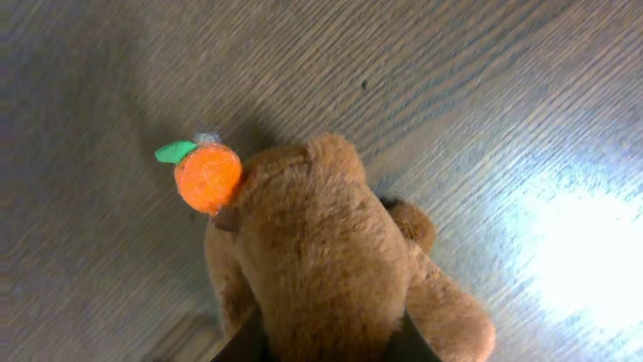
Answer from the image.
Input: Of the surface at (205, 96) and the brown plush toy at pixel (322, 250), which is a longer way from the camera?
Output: That's the surface at (205, 96).
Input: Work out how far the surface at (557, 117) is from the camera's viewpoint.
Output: The depth is 13.8 cm.
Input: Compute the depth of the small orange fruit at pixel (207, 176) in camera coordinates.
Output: Somewhere near 10.0 cm.
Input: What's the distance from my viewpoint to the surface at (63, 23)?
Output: About 14.9 cm from the camera.
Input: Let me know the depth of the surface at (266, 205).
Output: Roughly 9.0 cm.
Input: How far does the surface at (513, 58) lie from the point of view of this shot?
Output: I'd say 13.7 cm.
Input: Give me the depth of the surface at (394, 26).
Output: The depth is 13.9 cm.
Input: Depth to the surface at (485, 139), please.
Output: I'd say 14.1 cm.
